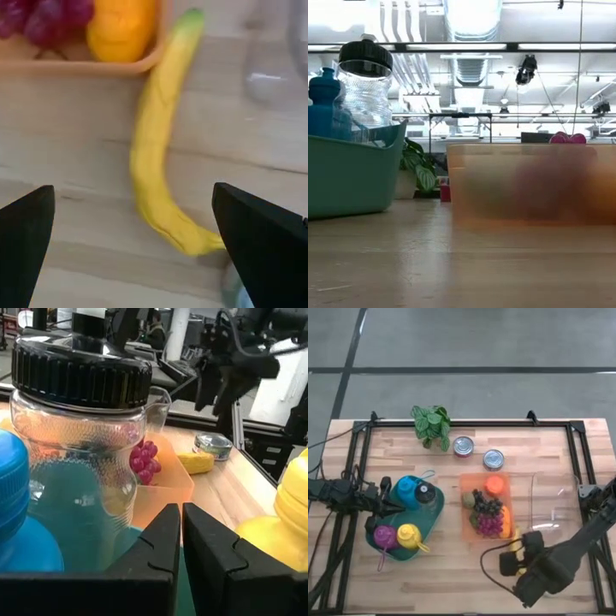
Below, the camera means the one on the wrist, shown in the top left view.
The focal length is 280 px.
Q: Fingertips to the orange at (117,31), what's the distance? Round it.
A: About 0.13 m.
